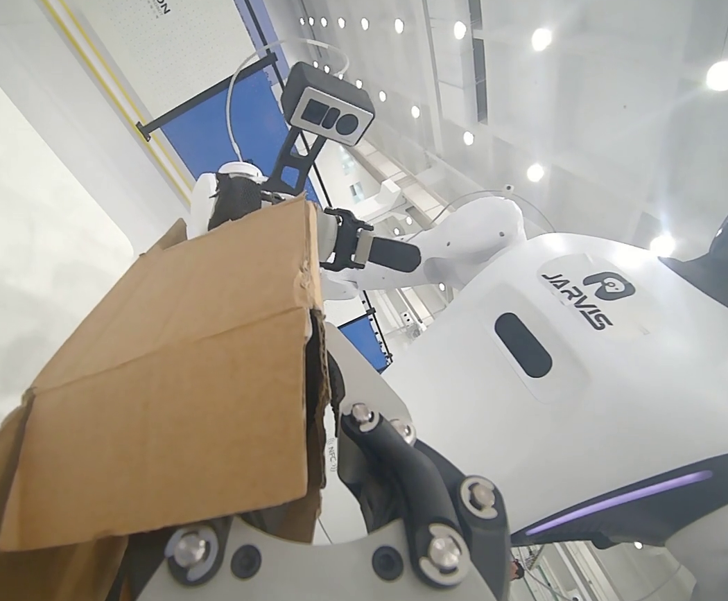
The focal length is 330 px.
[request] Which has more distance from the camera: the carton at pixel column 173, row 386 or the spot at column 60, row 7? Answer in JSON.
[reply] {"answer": "spot at column 60, row 7"}
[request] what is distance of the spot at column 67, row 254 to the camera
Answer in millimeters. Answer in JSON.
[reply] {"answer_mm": 403}
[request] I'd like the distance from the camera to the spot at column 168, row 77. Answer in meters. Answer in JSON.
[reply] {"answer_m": 2.32}
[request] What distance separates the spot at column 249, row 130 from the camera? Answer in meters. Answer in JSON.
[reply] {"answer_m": 2.66}
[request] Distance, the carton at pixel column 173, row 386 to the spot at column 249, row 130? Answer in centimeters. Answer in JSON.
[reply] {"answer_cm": 307}
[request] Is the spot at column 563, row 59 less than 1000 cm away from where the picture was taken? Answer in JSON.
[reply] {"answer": true}
